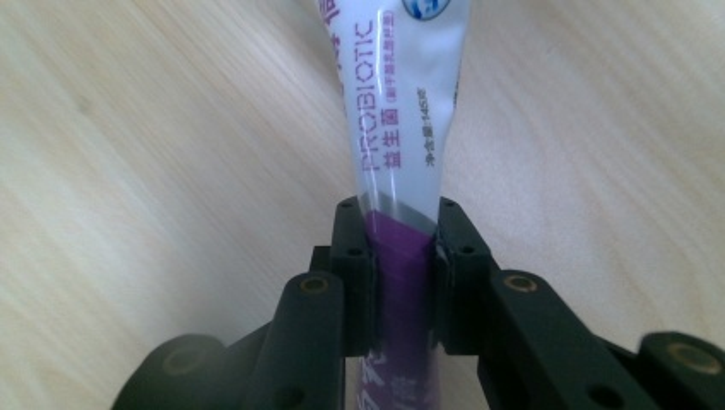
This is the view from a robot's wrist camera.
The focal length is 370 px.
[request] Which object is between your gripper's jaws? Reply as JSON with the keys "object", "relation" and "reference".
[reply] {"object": "tube", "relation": "between", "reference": "gripper jaws"}
[request] How long would a straight line from the white-and-purple tube at pixel (402, 128) to the spot at pixel (123, 197) be?
[reply] 4.4 inches.
[request] What is the direct line distance between the spot at pixel (187, 284) and the spot at pixel (86, 46)?
[reply] 3.7 inches.
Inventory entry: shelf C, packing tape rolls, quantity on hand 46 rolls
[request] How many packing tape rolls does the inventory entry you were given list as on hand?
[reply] The entry lists 46 rolls on hand.
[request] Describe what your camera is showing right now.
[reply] A black gripper is holding a white and purple tube printed with the word PROBIOTIC above a pale wood-grain surface.
[request] Has the white-and-purple tube at pixel (402, 128) got more than 1 inch of space between it and the camera? Write 1 for yes and 0 for no.
[reply] 1
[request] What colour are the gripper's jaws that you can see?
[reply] The gripper's jaws are black.
